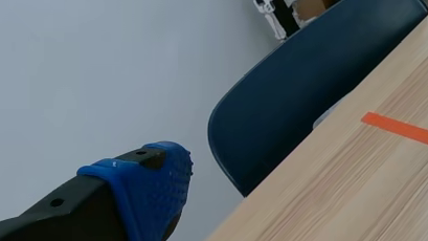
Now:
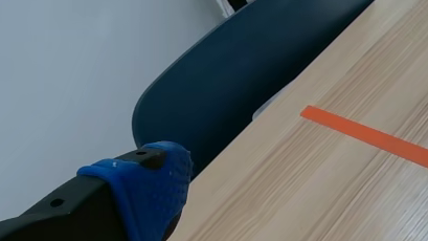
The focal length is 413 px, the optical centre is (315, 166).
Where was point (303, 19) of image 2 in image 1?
[361, 34]
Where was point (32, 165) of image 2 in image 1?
hidden
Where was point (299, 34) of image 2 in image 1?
[357, 48]
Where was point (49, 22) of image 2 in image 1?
[126, 46]
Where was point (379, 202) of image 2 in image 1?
out of view
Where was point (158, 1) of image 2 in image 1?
[217, 25]
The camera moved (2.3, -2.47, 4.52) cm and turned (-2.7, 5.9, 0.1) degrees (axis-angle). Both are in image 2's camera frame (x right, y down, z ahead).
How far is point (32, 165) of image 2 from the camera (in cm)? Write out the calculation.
Match in image 1: hidden, so can't triangulate
Depth by eye ≈ 95.8 cm
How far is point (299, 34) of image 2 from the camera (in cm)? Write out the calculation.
Match in image 1: (357, 48)
Lens distortion: small
Without the rotation = (357, 48) rotated by (2.7, -5.9, -0.1) degrees = (314, 27)
Parallax in x = 314 − 299 = 15 px
Pixels from centre = 314 − 315 = -1 px
Depth = (focal length × move right − pixels from centre × move ahead) ÷ parallax = (413 × 2.3 − (-1) × 4.52) ÷ 15 = (949.9 − (-4.52)) ÷ 15 = 954.42 ÷ 15 = 63.6 cm
